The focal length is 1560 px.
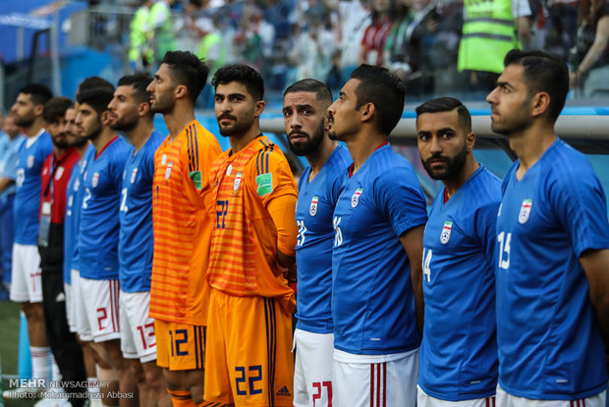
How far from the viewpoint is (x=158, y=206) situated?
29.6 ft

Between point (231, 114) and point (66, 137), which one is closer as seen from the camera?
point (231, 114)

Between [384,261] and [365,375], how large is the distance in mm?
482

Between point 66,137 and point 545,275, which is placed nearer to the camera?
point 545,275

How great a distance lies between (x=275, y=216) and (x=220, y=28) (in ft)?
45.2

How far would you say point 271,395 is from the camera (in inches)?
317

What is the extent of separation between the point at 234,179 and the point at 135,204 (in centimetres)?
169

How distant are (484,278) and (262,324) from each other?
239 cm

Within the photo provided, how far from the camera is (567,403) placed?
5016 mm

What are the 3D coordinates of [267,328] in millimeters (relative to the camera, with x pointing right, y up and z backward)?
(-190, -647, -8047)

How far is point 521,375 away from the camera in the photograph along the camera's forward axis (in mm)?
5219

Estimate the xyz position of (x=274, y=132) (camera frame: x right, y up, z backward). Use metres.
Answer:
(-0.23, 0.54, -11.91)

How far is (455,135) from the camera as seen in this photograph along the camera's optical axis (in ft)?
20.0

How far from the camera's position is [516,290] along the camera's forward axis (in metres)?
5.28

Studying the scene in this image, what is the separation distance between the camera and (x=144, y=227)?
9680 millimetres

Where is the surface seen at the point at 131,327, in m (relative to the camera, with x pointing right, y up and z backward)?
(-1.08, -0.78, -9.72)

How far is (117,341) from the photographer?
35.0ft

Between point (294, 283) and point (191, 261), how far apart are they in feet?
2.01

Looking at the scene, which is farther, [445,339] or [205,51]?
[205,51]

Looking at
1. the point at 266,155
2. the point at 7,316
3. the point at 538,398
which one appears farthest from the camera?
the point at 7,316

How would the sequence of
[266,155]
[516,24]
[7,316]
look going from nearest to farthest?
[266,155] → [516,24] → [7,316]

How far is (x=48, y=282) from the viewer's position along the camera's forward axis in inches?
496

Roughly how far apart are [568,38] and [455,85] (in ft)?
7.24
